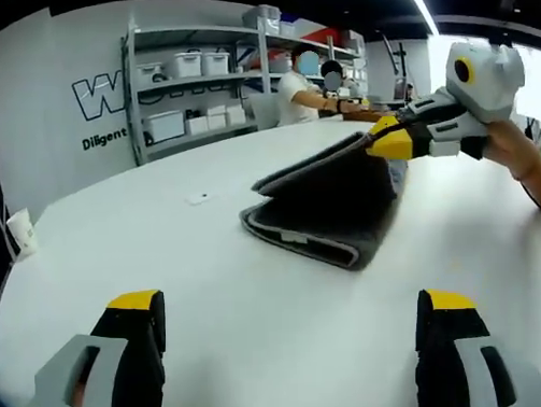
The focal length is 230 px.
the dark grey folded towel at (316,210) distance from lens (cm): 27.6
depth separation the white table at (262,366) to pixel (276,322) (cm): 3.4
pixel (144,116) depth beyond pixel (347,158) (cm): 193.4
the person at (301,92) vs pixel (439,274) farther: person at (301,92)
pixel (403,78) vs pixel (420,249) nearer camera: pixel (420,249)
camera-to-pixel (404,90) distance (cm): 173.3
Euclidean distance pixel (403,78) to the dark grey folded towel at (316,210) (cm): 228.1
